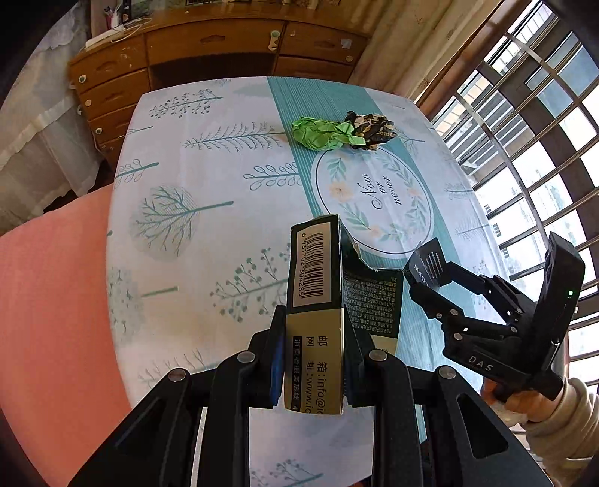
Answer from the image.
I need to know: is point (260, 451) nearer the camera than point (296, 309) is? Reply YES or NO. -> NO.
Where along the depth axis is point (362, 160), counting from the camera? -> About 319mm.
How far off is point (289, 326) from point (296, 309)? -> About 8mm.
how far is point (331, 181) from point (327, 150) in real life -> About 59mm.
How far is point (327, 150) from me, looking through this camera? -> About 307mm.
